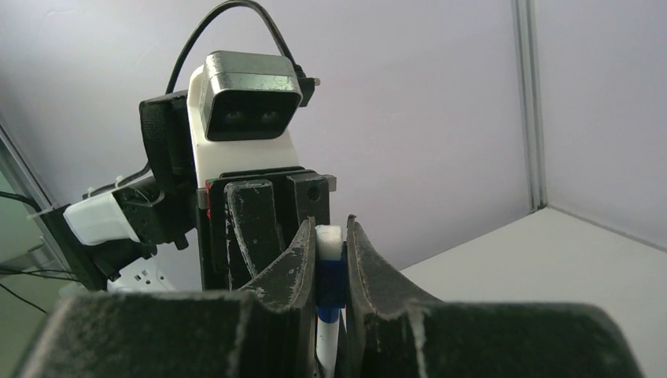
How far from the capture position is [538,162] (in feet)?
2.80

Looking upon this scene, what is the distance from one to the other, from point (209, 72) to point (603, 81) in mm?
756

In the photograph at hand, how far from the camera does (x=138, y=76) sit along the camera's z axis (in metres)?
0.60

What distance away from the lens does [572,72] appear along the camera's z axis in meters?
0.69

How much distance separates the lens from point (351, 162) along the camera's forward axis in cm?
75.5

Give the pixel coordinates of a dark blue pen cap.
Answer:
(331,276)

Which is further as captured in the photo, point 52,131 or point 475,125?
point 475,125

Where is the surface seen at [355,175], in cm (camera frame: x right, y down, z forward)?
(4.4, -3.2, 76.7)

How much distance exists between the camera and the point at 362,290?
7.7cm

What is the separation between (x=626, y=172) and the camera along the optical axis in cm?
64.6

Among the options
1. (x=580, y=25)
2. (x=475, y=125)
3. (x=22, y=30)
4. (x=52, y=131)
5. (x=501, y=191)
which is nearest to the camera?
(x=22, y=30)

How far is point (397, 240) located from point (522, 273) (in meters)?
0.29

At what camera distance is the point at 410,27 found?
2.307ft

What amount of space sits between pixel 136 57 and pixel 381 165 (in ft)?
1.72

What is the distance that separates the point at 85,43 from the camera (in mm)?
557

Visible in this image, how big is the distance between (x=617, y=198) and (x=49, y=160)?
3.559ft

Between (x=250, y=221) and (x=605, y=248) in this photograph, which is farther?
(x=605, y=248)

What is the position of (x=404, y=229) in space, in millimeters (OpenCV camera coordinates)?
(171, 101, 852)
